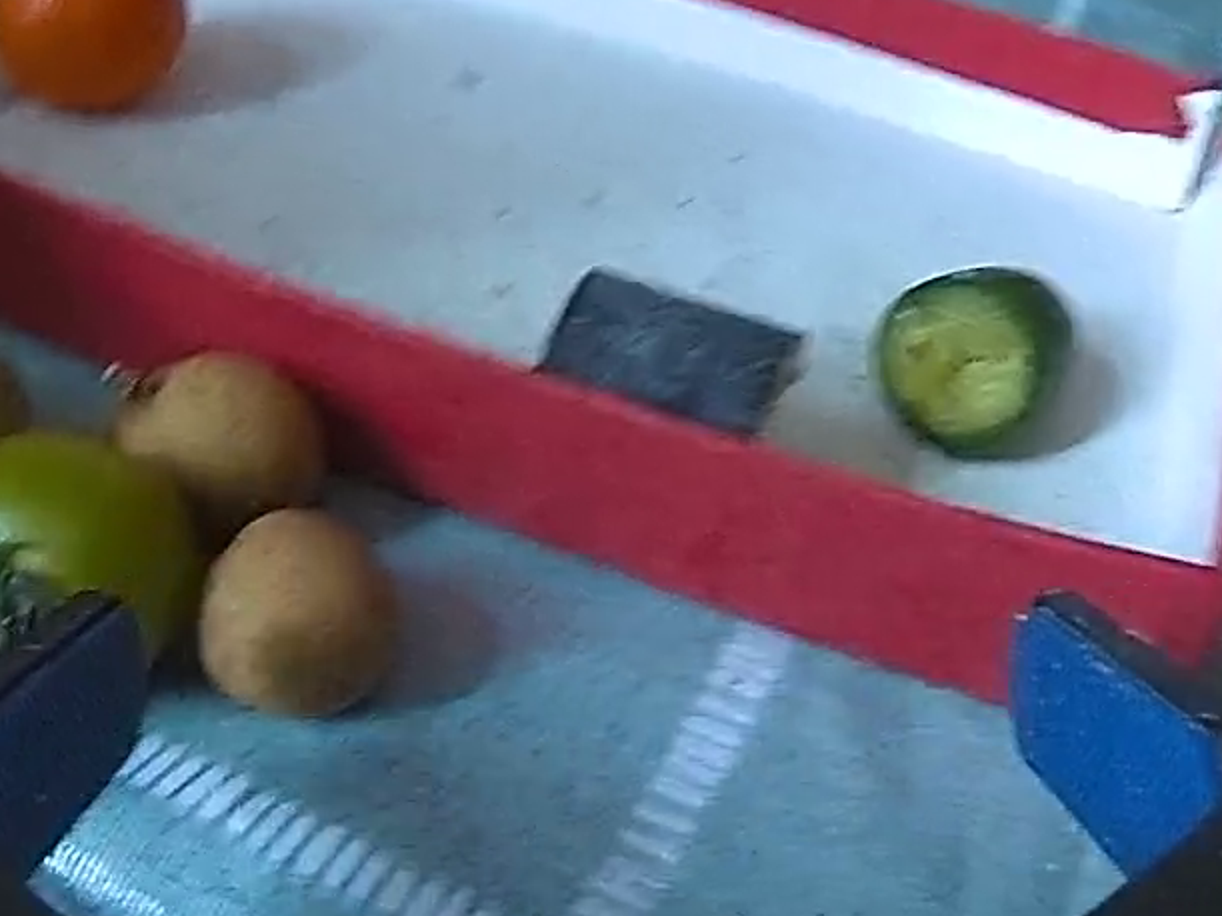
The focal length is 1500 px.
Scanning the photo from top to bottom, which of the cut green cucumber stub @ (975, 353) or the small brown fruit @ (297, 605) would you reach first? the cut green cucumber stub
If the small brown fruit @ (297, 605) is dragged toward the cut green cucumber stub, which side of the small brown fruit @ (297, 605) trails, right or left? left
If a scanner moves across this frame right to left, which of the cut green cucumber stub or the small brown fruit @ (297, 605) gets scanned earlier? the cut green cucumber stub
